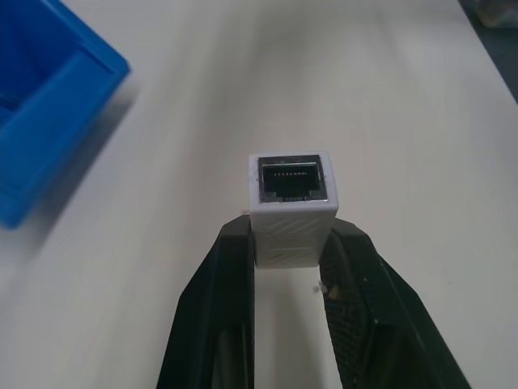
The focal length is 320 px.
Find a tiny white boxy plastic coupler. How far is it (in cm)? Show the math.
Pixel: (291, 207)
Edge pixels: (250, 212), (339, 207)
Apparent span = sqrt((339 - 250)^2 + (212 - 207)^2) = 89 px
Real span: about 2.1 cm
Distance = focal length * real span / apparent span = 320 * 2.1 / 89 = 7.6 cm
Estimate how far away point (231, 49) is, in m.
0.272
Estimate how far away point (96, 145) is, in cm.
20.5
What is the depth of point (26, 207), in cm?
14.4
